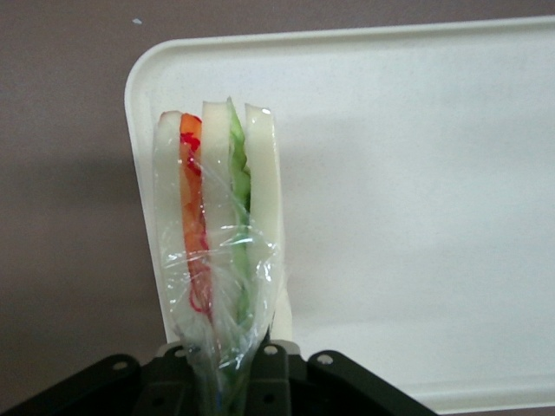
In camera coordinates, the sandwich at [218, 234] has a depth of 0.118 metres.
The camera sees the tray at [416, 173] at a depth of 0.215 metres.
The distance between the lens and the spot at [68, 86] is 0.197 metres.
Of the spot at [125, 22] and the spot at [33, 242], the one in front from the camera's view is the spot at [125, 22].
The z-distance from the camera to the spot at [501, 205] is 0.222 metres.
